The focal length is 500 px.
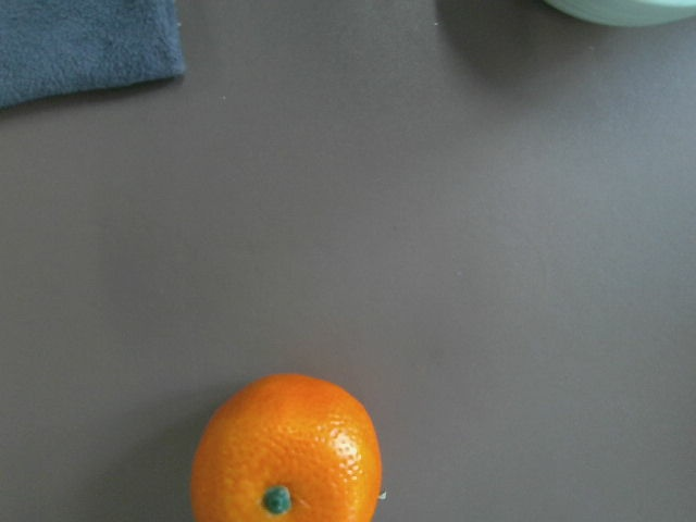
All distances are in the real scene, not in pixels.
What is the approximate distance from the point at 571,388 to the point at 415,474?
3.19 inches

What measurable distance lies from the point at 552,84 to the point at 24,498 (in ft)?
0.990

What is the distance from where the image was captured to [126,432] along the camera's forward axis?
22.1 cm

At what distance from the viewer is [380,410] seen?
0.226m

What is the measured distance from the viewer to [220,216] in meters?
0.226

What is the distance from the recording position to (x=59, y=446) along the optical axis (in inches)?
8.65

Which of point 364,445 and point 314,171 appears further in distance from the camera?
point 314,171

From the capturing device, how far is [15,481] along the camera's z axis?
0.218 metres

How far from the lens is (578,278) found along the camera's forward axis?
0.760 feet

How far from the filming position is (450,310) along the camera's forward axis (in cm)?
22.9

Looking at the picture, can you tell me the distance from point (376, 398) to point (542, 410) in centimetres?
7.6

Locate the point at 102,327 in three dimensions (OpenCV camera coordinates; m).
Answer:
(-0.109, 0.030, 0.222)

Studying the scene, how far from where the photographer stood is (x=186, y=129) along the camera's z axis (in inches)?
8.93

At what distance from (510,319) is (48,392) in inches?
8.21

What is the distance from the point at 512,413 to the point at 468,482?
37 mm

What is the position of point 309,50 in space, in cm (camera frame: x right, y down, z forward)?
(-1.8, -9.6, 23.1)

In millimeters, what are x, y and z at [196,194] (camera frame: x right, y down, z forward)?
(-69, -29, 226)

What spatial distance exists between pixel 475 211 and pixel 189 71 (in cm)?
14.5

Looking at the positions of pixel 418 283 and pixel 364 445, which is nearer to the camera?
pixel 364 445

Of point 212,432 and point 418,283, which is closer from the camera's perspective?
point 212,432

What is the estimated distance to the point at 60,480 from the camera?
0.719ft
